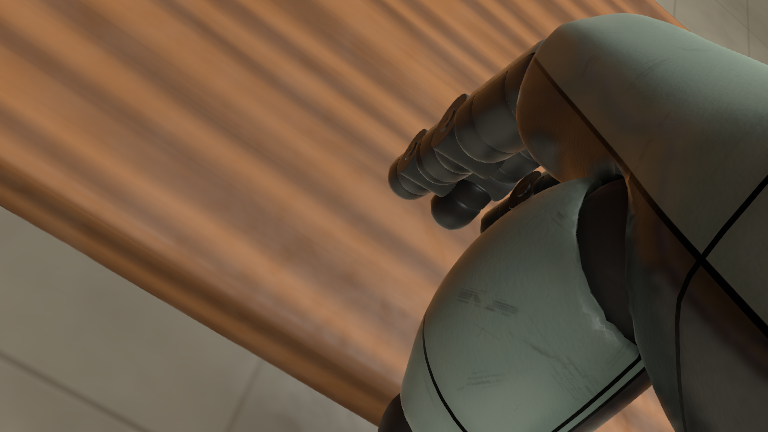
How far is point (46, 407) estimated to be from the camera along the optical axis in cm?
106.2

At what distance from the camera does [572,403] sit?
9.2cm

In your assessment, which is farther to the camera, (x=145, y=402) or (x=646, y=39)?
(x=145, y=402)

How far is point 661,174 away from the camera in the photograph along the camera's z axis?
79 mm

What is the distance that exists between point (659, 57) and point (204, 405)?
46.66 inches

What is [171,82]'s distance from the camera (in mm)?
472

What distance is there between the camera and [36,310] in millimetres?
1113

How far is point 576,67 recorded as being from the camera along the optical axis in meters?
0.114

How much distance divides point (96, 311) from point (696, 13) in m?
2.680

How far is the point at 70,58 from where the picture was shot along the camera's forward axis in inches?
17.33

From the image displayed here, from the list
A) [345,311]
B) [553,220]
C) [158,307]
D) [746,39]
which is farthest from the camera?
[746,39]

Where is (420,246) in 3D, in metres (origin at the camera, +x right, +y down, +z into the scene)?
(0.027, 0.022, 0.526)

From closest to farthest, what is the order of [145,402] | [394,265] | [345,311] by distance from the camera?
[345,311] < [394,265] < [145,402]

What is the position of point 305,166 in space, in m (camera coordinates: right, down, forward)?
(-0.054, -0.034, 0.501)

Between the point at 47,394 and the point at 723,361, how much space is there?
3.820 ft

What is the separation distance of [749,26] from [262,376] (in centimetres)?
288.9

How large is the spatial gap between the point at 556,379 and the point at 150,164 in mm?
388

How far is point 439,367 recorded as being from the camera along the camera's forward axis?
3.94 inches

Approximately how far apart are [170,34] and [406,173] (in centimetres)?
34.3

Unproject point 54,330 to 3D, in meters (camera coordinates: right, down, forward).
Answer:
(-0.508, 0.177, 1.114)

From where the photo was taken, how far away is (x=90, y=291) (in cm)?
116.9

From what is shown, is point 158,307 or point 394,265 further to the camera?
point 158,307

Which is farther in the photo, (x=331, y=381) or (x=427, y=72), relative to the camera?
(x=427, y=72)
